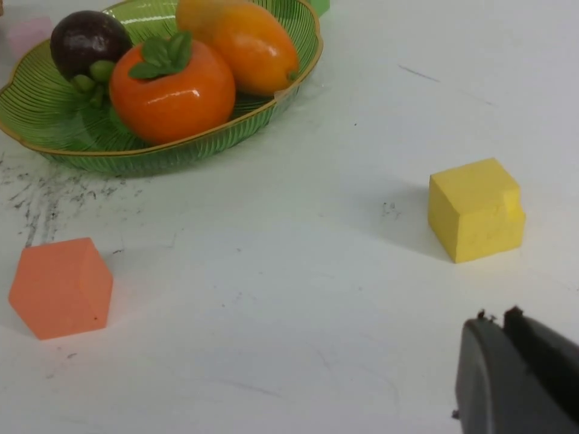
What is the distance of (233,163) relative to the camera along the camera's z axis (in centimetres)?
36.6

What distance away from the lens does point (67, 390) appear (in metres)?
0.257

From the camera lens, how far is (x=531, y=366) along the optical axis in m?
0.091

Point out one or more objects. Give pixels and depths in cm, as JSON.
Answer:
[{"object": "yellow cube", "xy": [475, 208], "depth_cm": 25.7}, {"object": "plate", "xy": [66, 129], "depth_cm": 41.3}]

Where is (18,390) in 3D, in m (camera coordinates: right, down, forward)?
(-0.130, 0.083, 0.261)

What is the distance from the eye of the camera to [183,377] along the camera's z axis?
254 mm

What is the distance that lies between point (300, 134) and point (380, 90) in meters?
0.075

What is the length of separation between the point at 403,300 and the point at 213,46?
0.686 ft

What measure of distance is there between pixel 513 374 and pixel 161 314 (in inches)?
8.68

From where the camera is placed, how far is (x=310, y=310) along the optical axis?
271 millimetres

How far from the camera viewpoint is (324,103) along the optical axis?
0.409 m

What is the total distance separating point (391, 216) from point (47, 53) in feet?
0.999

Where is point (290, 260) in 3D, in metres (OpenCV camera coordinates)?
(0.000, 0.023, 0.297)

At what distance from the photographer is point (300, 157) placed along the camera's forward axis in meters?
0.362

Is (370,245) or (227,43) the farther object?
(227,43)

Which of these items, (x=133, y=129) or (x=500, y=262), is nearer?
(x=500, y=262)

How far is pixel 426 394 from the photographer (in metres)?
0.231

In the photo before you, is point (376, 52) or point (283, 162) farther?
point (376, 52)
